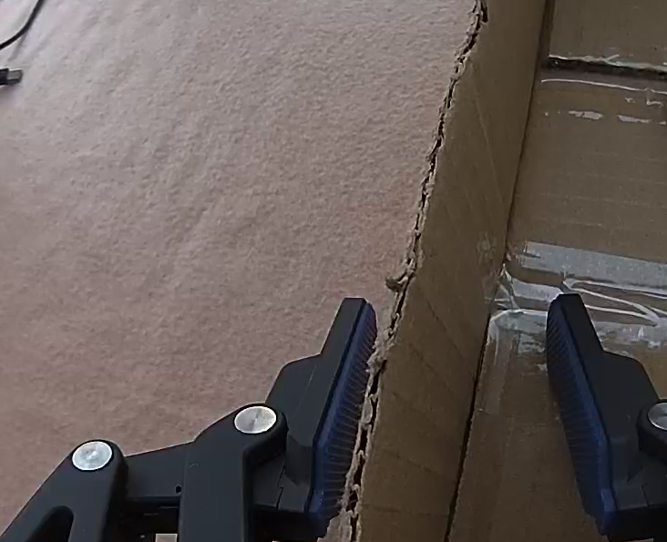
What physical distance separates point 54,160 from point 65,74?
0.06m

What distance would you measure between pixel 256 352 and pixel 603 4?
16.4 cm

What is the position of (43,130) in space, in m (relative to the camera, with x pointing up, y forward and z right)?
(0.055, 0.227, -0.135)

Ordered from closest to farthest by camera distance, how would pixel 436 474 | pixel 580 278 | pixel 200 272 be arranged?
1. pixel 436 474
2. pixel 580 278
3. pixel 200 272

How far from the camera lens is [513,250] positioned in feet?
0.45

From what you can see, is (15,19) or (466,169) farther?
(15,19)

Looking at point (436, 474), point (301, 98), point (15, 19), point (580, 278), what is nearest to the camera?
point (436, 474)

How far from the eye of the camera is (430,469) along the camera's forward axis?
9.6cm

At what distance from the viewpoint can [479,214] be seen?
112 mm

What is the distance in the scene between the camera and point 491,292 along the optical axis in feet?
0.42

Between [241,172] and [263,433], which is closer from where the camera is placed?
[263,433]

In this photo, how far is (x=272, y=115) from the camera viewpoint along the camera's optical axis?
0.19 m

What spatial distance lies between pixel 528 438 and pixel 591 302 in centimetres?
3.7

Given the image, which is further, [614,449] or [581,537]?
[581,537]

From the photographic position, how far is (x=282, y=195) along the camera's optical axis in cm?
17.2

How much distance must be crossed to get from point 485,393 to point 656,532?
0.06 m

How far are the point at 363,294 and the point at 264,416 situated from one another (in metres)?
0.07

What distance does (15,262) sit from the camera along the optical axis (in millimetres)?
195

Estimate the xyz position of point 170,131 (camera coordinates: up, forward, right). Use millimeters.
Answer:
(49, 200, -62)

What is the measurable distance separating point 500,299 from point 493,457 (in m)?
0.04

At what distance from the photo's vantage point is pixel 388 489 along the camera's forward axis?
0.08 metres

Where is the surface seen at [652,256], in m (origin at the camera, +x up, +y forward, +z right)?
(0.001, 0.126, 0.080)

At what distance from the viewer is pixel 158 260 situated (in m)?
0.17
